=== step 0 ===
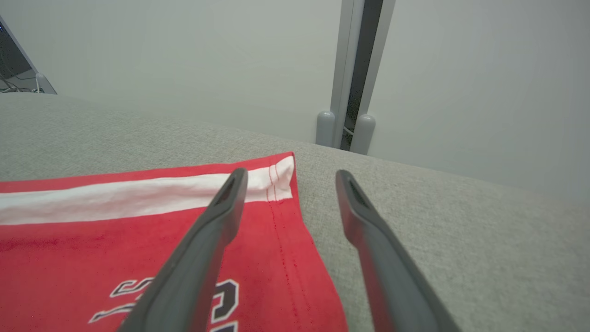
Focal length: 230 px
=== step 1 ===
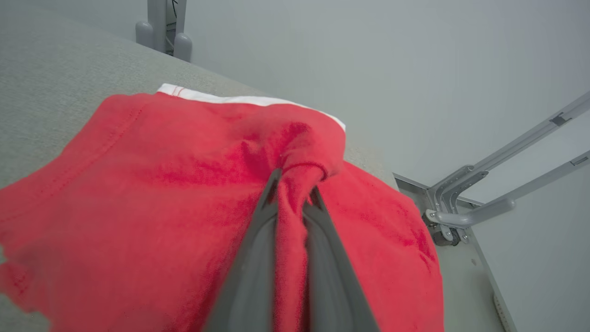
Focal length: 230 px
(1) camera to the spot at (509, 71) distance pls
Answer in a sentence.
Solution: The spot at (509, 71) sits about 21.3in away.
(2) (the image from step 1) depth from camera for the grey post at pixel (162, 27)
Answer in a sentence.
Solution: The camera is 21.5in from the grey post at pixel (162, 27).
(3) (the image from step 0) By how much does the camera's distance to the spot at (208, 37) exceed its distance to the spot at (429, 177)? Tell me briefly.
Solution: By about 13.9in.
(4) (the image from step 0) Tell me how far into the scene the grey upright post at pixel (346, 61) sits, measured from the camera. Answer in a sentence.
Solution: I'd estimate 18.2in.
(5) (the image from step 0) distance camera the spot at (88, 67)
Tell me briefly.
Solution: Depth: 27.0in.
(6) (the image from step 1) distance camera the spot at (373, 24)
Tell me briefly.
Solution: Roughly 20.0in from the viewpoint.
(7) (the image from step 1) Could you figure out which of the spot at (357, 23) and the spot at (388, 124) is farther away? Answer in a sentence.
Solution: The spot at (388, 124) is the farther one.
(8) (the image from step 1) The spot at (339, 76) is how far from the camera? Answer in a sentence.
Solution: The spot at (339, 76) sits about 23.5in away.
